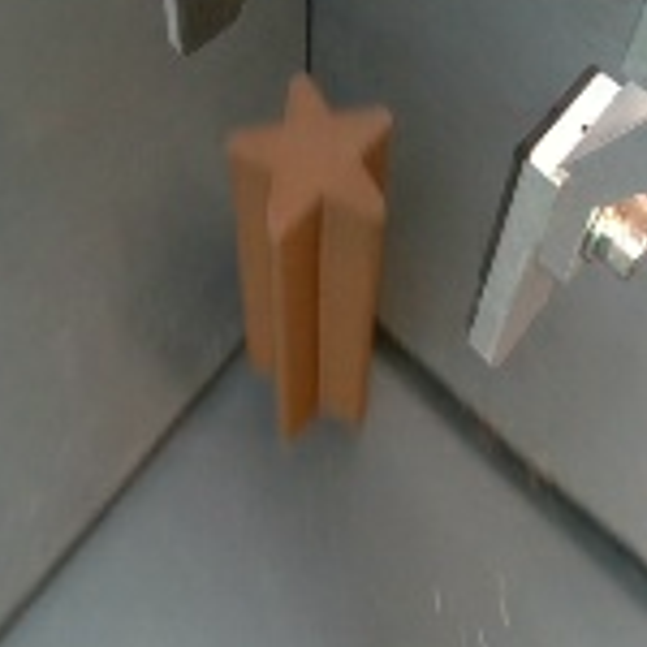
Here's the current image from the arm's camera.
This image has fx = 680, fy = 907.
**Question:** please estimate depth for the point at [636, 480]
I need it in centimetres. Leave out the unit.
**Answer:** 25.3

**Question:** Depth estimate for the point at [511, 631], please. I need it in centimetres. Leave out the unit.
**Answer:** 25.3

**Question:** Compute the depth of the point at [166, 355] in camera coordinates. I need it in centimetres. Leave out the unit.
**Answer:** 27.2

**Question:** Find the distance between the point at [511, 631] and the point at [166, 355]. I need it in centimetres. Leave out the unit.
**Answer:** 15.3

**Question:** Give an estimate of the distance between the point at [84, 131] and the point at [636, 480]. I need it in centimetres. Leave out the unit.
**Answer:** 22.7

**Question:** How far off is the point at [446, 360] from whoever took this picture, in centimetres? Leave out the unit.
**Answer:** 28.3

